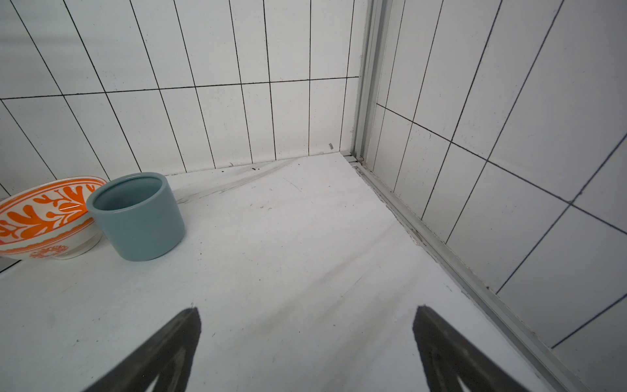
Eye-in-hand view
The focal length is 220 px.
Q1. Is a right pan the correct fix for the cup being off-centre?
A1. no

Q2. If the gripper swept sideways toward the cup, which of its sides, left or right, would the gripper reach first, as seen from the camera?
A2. right

